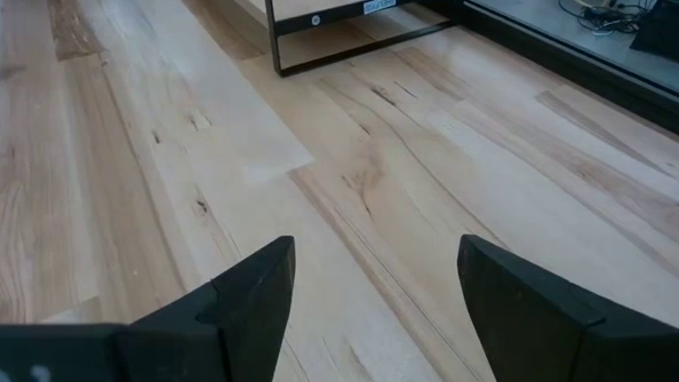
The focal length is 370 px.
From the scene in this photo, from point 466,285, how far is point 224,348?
6.5 centimetres

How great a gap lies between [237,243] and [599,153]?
23.5 centimetres

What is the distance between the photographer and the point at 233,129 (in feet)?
0.85

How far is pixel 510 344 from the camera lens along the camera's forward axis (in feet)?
0.26

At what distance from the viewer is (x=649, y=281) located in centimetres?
17.7

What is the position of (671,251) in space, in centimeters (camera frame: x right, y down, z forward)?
(17.1, 3.1, 18.9)

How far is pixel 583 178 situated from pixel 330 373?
0.19m

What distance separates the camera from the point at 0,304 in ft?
0.56

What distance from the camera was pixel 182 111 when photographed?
0.904 ft

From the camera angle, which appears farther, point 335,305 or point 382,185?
point 382,185

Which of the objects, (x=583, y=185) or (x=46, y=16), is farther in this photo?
(x=46, y=16)

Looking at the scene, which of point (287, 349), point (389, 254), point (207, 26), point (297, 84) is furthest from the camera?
point (207, 26)

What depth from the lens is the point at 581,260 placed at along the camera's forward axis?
18.6cm

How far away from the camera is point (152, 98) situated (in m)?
0.29

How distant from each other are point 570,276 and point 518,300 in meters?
0.13

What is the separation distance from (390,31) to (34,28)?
1.185 ft

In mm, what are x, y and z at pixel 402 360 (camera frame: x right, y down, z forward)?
(26, 70, 154)

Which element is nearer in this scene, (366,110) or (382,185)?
(382,185)

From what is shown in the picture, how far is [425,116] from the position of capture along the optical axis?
27.1 cm

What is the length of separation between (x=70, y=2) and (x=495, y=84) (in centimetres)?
47.2

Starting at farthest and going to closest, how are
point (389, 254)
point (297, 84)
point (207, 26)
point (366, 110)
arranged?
point (207, 26)
point (297, 84)
point (366, 110)
point (389, 254)

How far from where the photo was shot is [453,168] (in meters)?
0.23

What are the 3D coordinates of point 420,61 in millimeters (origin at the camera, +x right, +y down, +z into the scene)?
(71, -115, 326)
